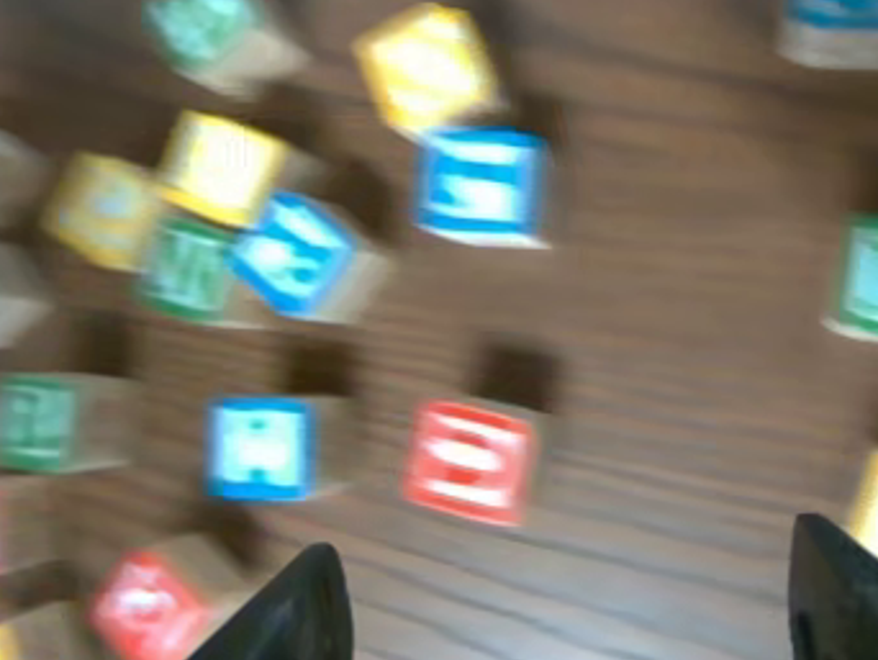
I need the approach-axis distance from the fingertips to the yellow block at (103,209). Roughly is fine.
I'd say 19cm.
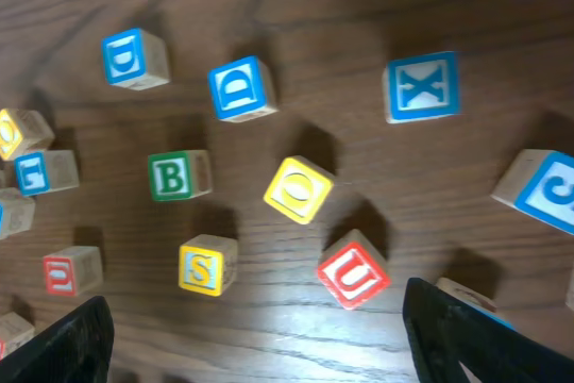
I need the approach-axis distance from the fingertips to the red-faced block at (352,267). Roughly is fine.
I'd say 8cm.
